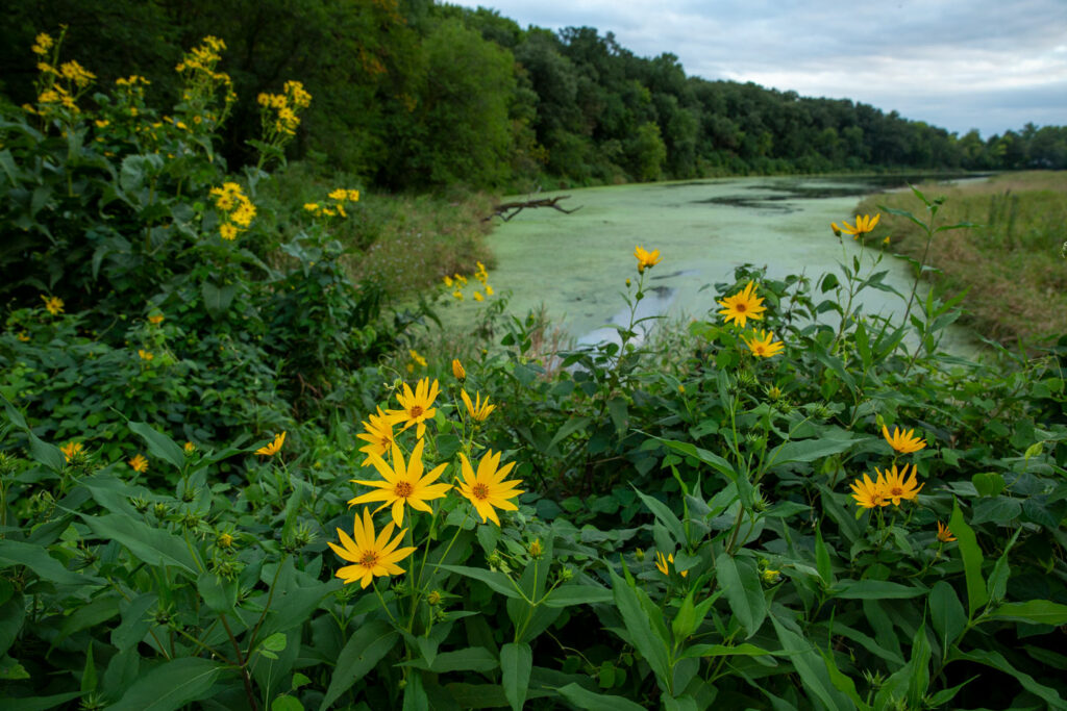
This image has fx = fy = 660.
Depth to the yellow flower at (403, 483), please. 0.526 metres
What's the 3D distance the yellow flower at (403, 483) to pixel (868, 508)? 0.512 metres
Which is the more distant of the wildflower cluster at (415, 481) and pixel (938, 507)? pixel (938, 507)
If you measured straight from pixel (372, 556) to the wildflower cluster at (415, 481) with a ruler, what would you get? 0.064 metres
I want the depth gap: how far behind pixel (372, 556) is pixel (416, 407)? 0.115 metres
